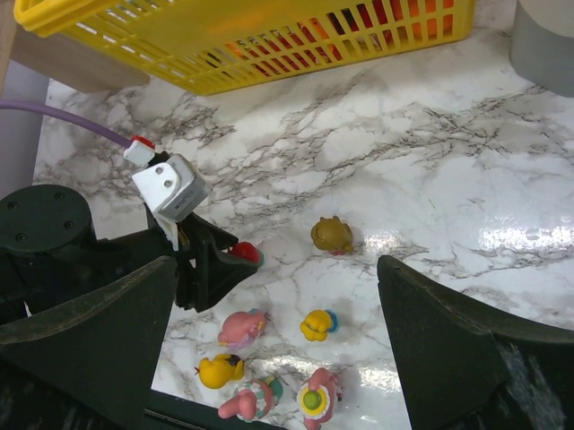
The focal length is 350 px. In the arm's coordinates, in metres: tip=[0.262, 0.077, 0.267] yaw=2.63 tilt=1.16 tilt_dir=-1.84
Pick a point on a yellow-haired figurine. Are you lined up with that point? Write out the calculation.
Yellow-haired figurine: pixel (216, 372)
Where the gripper would land if lowered vertically: (400, 282)
Gap right in the image ≈ -0.203 m
Gap up in the image ≈ -0.098 m
Image right, in the arm's axes = (cos(yaw), sin(yaw)) = (cos(2.63), sin(2.63)) = (-0.872, 0.490)
Image up, in the arm's axes = (-sin(yaw), cos(yaw)) = (-0.490, -0.872)
Move = gap right × image right + gap up × image up = -0.203 × (-0.872, 0.490) + (-0.098) × (-0.490, -0.872) = (0.225, -0.014) m
Goal = tip + move = (0.262, 0.077) + (0.225, -0.014) = (0.487, 0.063) m
Distance to move = √(0.225² + (-0.014)²) = 0.225 m
Lined up (within 0.02 m)? 0.225 ≥ 0.02, so no
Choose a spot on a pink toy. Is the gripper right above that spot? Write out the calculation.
Pink toy: pixel (244, 327)
Where the gripper would land if lowered vertically: (400, 282)
Gap right in the image ≈ -0.162 m
Gap up in the image ≈ -0.046 m
Image right, in the arm's axes = (cos(yaw), sin(yaw)) = (cos(2.63), sin(2.63)) = (-0.872, 0.490)
Image up, in the arm's axes = (-sin(yaw), cos(yaw)) = (-0.490, -0.872)
Move = gap right × image right + gap up × image up = -0.162 × (-0.872, 0.490) + (-0.046) × (-0.490, -0.872) = (0.164, -0.039) m
Goal = tip + move = (0.262, 0.077) + (0.164, -0.039) = (0.426, 0.038) m
Distance to move = √(0.164² + (-0.039)²) = 0.169 m
Lined up (within 0.02 m)? 0.169 ≥ 0.02, so no
